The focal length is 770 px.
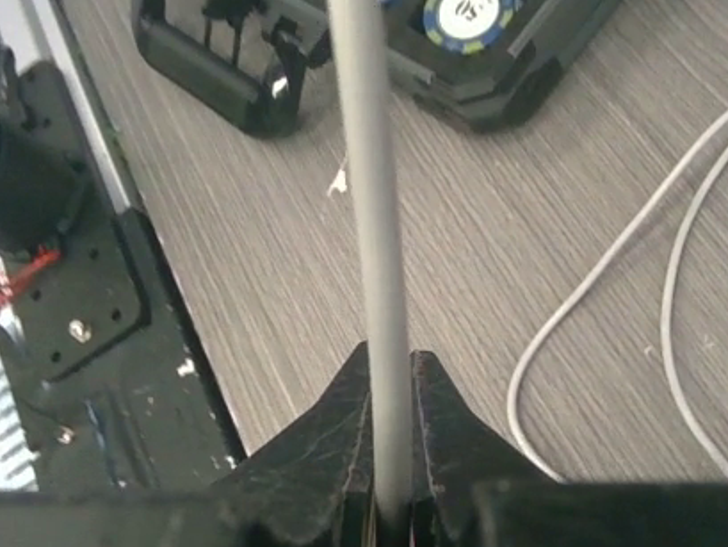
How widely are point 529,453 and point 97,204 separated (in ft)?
0.883

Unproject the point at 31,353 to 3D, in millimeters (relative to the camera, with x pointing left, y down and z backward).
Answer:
(174, 42, -414)

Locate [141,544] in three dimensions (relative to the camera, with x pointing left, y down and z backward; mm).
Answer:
(10, 12, -34)

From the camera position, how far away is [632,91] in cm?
33.7

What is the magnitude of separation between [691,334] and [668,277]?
0.024m

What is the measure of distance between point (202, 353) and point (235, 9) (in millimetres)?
176

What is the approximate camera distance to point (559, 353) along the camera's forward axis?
1.034 feet

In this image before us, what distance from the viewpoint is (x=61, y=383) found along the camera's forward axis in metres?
0.406

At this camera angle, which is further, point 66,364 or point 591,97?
point 66,364

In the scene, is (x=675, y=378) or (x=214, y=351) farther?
(x=214, y=351)

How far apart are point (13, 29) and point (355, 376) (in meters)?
0.487

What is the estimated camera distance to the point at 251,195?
1.320 ft

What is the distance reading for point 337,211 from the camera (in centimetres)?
37.9

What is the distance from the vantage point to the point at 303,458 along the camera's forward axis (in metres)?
0.091

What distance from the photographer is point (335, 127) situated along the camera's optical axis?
393 mm

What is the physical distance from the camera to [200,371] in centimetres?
38.1

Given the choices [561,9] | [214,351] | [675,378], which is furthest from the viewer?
[214,351]

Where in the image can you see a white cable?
[365, 104]
